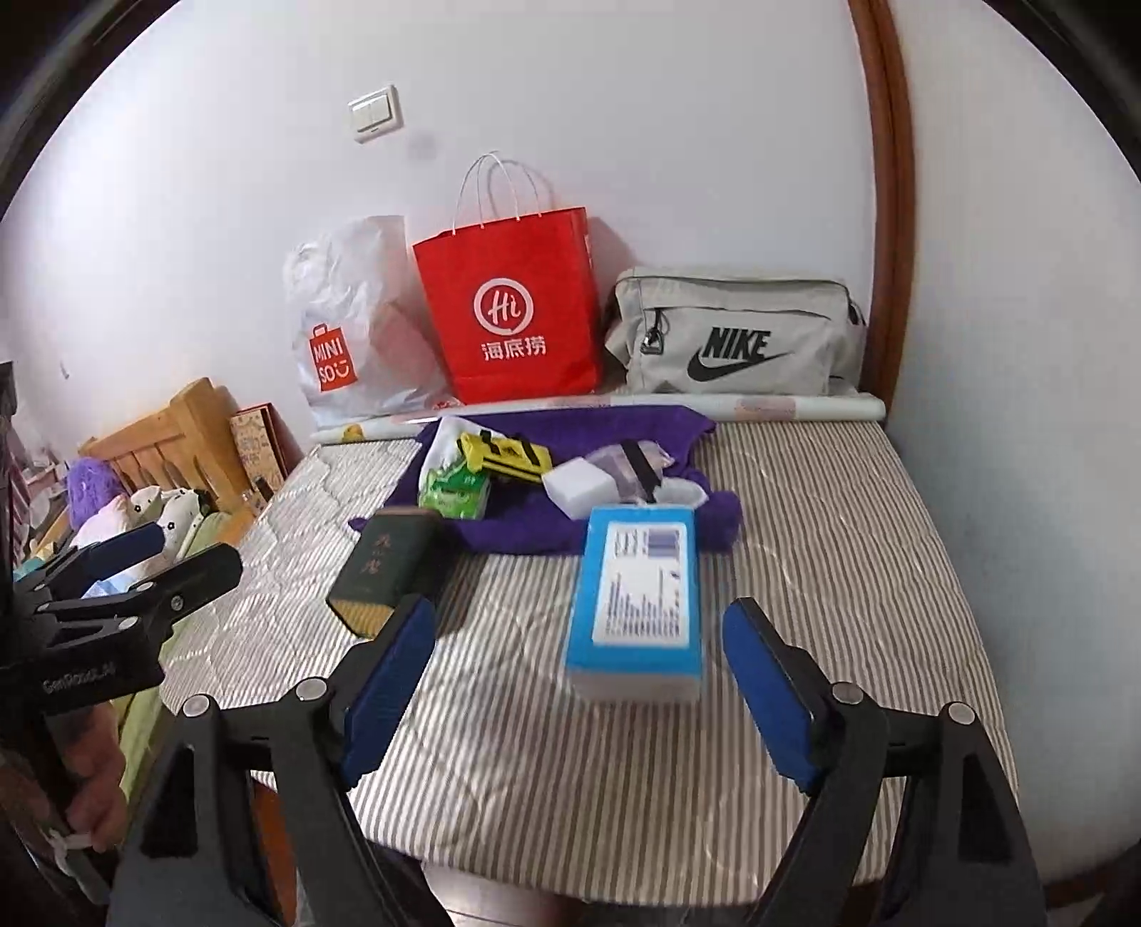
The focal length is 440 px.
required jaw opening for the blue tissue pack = 8.8 cm.
